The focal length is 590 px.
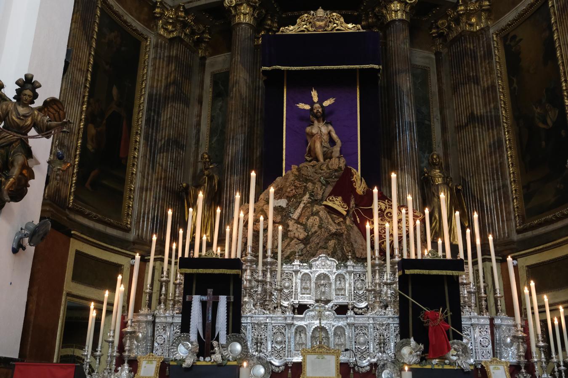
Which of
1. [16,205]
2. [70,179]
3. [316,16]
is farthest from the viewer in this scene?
[316,16]

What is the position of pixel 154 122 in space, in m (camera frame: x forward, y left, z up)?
(12.77, 2.82, 1.44)

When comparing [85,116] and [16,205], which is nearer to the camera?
[16,205]

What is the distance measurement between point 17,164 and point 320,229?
13.4 ft

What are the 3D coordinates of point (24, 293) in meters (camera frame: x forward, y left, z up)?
(6.32, 2.79, -1.13)

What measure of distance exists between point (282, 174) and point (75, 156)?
13.5 feet

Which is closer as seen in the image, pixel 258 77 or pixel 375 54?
pixel 375 54

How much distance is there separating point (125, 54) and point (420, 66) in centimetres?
677

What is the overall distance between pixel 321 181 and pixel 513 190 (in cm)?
433

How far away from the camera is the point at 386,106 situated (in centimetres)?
1345

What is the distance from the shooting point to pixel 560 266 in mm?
9828

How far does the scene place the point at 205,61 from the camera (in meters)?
14.5

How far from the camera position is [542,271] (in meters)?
10.2

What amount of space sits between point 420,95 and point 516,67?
94.9 inches

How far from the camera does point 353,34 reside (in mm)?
11750

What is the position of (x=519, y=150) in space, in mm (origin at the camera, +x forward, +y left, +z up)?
(11500, -4611, 754)

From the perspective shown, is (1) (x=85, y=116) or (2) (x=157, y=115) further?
(2) (x=157, y=115)

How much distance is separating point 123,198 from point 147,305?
626 cm

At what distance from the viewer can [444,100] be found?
13492 mm

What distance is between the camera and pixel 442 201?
6.36m

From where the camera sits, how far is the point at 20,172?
18.9ft

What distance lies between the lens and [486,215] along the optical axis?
11547 millimetres

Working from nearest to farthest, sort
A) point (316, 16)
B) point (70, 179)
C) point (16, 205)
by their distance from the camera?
point (16, 205) < point (70, 179) < point (316, 16)
